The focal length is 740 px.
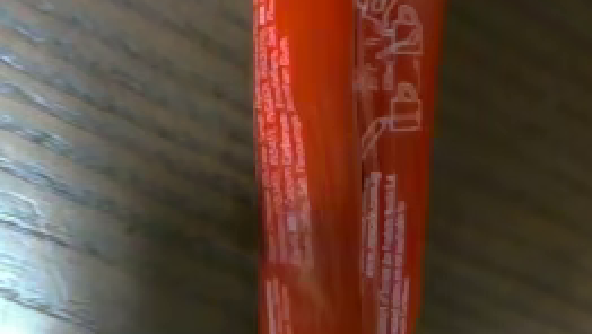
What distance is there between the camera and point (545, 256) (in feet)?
0.380

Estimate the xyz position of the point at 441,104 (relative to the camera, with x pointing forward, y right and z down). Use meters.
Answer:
(0.108, 0.022, -0.009)

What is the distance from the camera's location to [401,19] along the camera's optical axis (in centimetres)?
9.7

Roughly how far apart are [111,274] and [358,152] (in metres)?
0.038

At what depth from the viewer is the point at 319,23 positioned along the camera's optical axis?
96 millimetres

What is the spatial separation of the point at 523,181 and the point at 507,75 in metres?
0.017

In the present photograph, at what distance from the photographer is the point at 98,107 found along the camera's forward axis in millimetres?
100

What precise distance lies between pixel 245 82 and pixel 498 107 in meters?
0.039

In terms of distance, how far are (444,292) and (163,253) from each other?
0.142 feet

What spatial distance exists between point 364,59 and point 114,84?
3.3cm

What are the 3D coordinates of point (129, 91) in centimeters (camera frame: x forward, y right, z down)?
(10.0, -2.2, -1.0)

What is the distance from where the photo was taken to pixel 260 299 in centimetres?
10.6

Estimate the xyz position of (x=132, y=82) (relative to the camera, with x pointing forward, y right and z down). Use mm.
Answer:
(100, -22, -11)

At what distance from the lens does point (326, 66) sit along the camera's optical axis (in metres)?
0.096

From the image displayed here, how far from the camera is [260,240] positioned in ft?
0.344

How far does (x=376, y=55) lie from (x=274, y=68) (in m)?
0.014

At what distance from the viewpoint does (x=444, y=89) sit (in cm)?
10.8

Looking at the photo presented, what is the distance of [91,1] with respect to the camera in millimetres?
97
